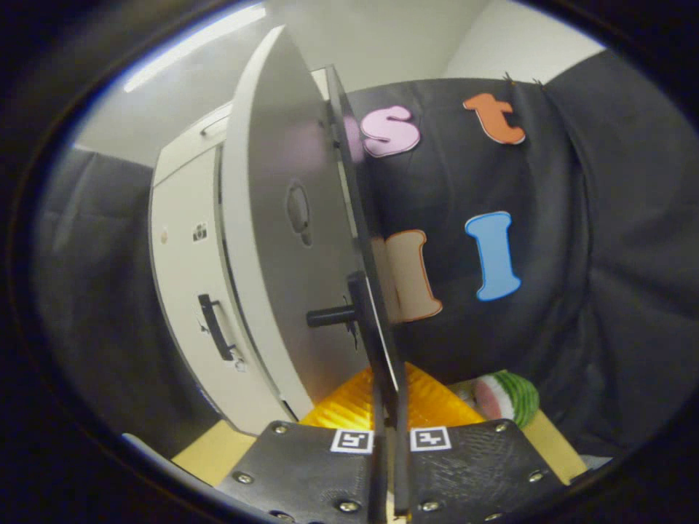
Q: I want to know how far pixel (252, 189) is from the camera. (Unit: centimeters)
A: 9.9 centimeters
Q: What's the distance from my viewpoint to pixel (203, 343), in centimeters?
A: 40.9 centimeters
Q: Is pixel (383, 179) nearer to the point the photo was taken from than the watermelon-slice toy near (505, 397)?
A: no
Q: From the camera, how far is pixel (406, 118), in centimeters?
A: 64.5 centimeters
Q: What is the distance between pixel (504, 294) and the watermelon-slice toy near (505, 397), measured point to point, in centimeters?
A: 38.4 centimeters
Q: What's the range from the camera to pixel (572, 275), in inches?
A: 21.8 inches
